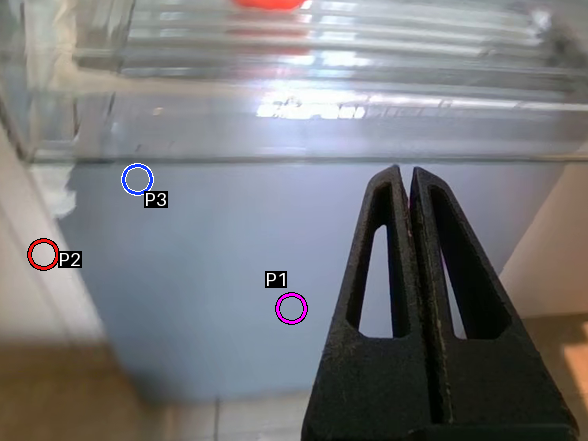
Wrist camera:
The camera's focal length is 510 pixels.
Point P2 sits 791 mm from the camera.
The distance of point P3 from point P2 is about 309 mm.
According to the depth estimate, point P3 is 569 mm from the camera.
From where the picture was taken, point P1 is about 808 mm away.
